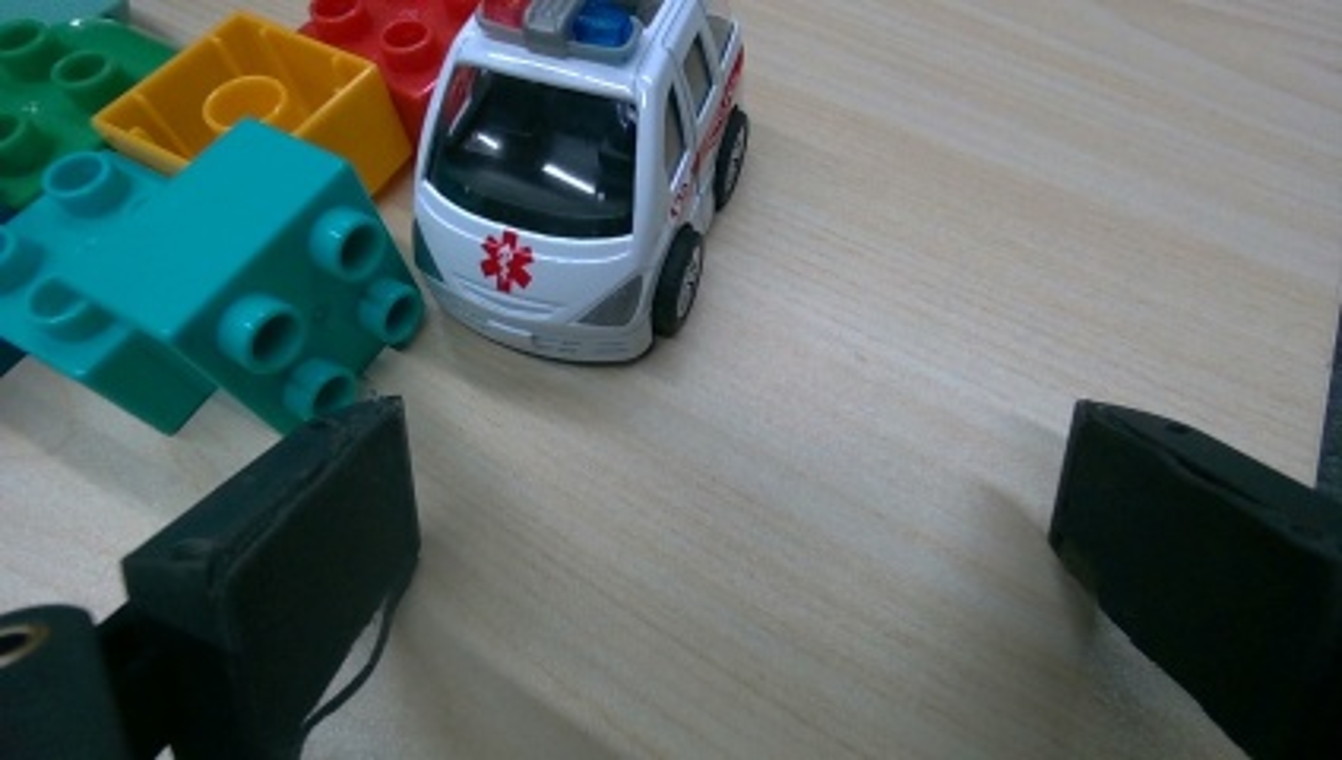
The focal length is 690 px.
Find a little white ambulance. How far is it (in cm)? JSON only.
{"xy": [577, 175], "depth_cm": 9.4}
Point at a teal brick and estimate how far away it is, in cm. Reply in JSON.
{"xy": [204, 267], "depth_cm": 8.3}
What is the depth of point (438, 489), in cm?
10.3
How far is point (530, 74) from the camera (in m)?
0.09
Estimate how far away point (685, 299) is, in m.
0.11
